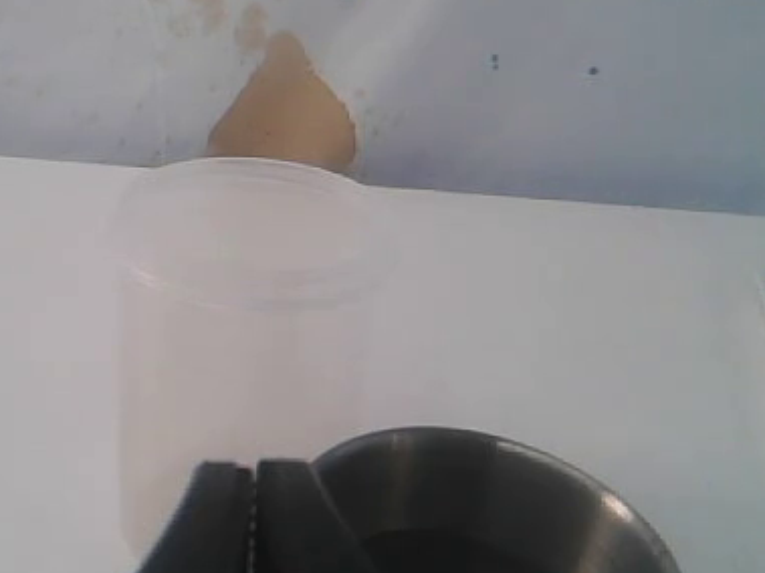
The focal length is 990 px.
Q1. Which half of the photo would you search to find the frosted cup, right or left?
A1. left

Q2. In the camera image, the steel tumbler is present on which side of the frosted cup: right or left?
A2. right

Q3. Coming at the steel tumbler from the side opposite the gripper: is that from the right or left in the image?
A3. right

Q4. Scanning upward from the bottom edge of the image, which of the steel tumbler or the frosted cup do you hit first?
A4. the steel tumbler

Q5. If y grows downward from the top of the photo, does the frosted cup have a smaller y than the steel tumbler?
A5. yes

